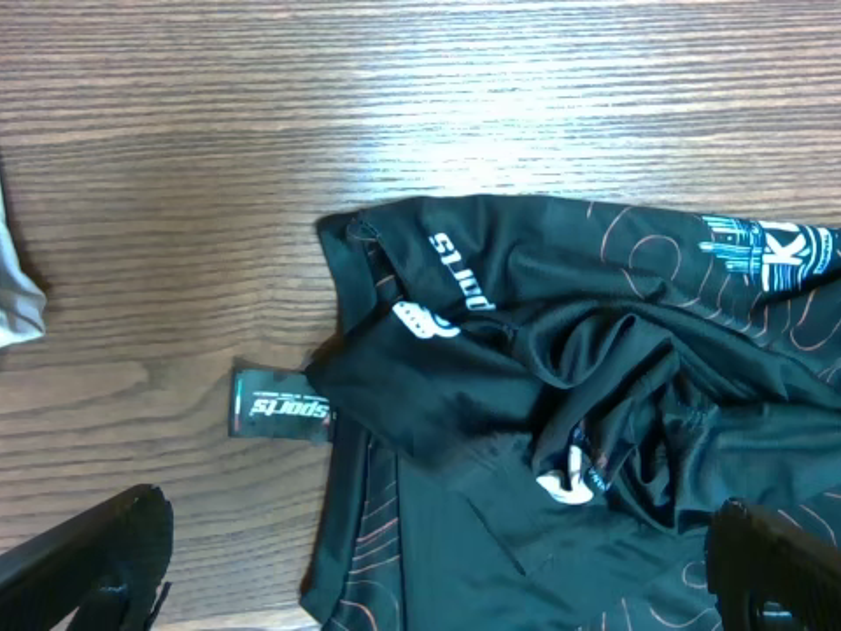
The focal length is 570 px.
Splitting the image down the middle and listing items per half, on which half's list, right or left, does the small dark tag at x=279, y=411 not appear?
(A) right
(B) left
A
In the camera view, which side of the small dark tag at x=279, y=411, right or left, faces away from the gripper?
(A) left
(B) right
A
